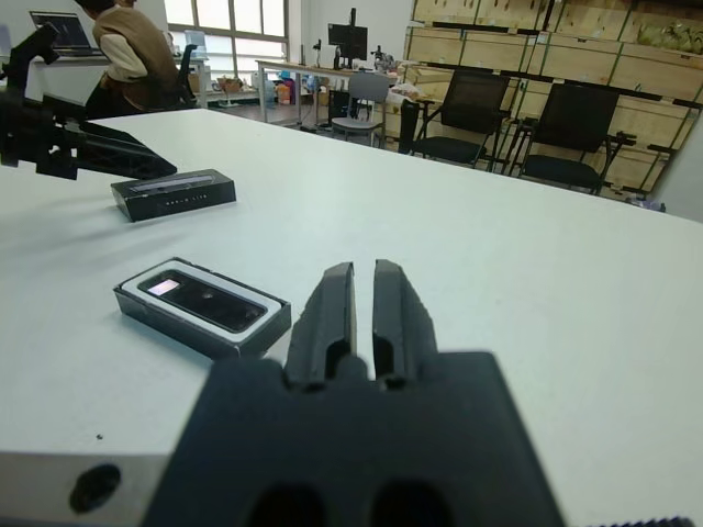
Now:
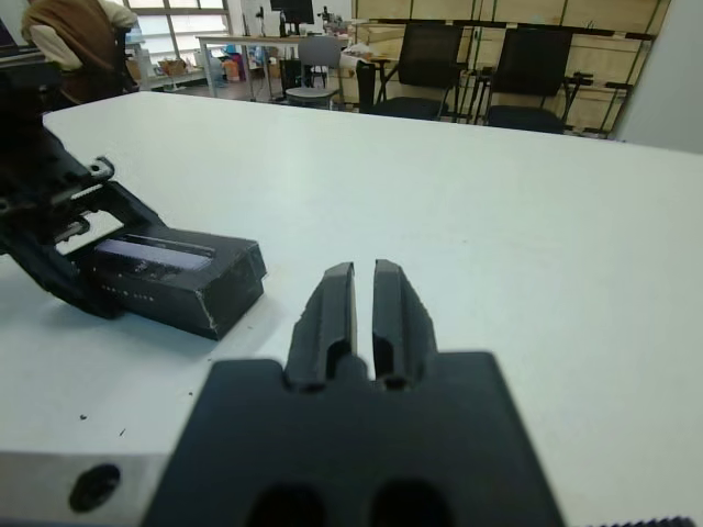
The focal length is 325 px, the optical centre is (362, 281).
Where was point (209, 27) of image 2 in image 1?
[268, 53]
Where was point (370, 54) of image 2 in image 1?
[416, 94]
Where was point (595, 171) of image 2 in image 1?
[632, 240]
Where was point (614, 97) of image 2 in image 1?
[656, 159]
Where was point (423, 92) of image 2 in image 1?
[463, 134]
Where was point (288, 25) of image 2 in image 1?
[342, 59]
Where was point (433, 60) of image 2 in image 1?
[476, 106]
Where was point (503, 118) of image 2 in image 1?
[540, 168]
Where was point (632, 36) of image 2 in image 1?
[679, 103]
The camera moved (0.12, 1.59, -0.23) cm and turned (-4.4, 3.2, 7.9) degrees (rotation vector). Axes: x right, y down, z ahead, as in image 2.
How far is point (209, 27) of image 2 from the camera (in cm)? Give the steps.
Match in image 1: (268, 53)
Lens distortion: small
Corrected for the turn = (268, 53) rotated by (4.4, -3.2, -7.9) degrees = (207, 26)
Shift in x = 207 - 209 = -2 px, too small to triangulate
Estimated depth ≈ 413.1 cm
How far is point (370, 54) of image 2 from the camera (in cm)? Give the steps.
Match in image 1: (416, 94)
Lens distortion: small
Corrected for the turn = (416, 94) rotated by (4.4, -3.2, -7.9) degrees = (371, 56)
Shift in y = 56 - 54 = 2 px, too small to triangulate
Estimated depth ≈ 250.0 cm
